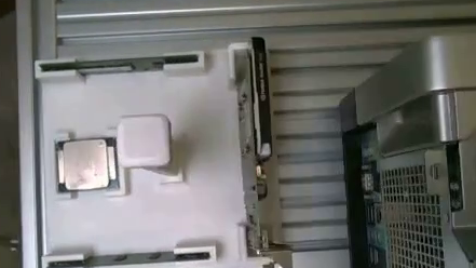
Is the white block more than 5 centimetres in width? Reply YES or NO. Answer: NO
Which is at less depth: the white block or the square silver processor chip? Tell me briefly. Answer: I'd say the white block.
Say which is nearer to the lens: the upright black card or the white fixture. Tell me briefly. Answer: That would be the upright black card.
